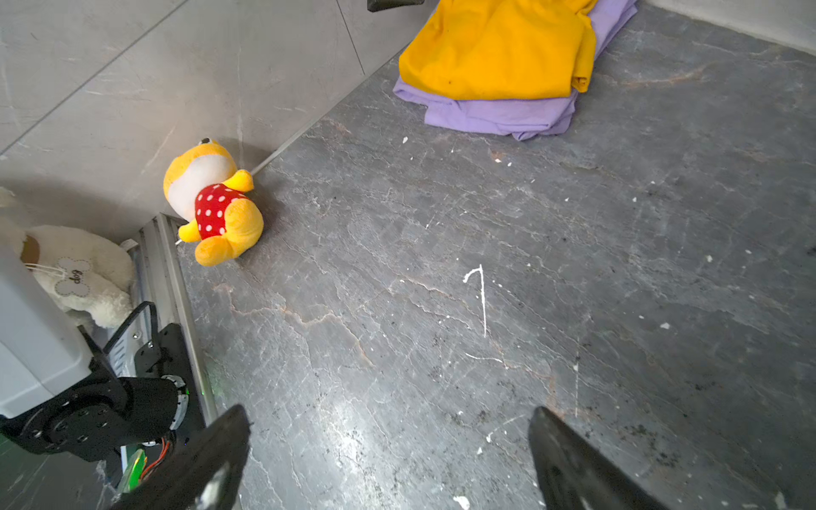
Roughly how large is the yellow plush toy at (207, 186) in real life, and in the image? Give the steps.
Actual size ≈ 15.6 cm
Edge pixels: (194, 147), (233, 258)
Apparent size = √((233 - 194)² + (258 - 147)²) = 118 px
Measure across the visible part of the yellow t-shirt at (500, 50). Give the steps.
Actual size ≈ 20.8 cm
Edge pixels: (405, 50), (594, 50)
Apparent size = 594 - 405 = 189 px
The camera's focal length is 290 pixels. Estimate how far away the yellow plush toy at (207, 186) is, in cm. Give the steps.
Depth = focal length · actual size / apparent size = 290 · 15.6 / 118 = 38.3 cm
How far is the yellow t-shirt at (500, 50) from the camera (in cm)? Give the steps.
Depth = focal length · actual size / apparent size = 290 · 20.8 / 189 = 31.9 cm
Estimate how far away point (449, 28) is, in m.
0.351
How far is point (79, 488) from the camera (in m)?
0.342
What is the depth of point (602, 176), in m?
0.297
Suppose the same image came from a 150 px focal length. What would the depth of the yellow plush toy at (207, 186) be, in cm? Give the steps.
Depth = focal length · actual size / apparent size = 150 · 15.6 / 118 = 19.8 cm
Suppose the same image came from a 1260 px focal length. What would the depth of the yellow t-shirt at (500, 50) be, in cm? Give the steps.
Depth = focal length · actual size / apparent size = 1260 · 20.8 / 189 = 138.7 cm
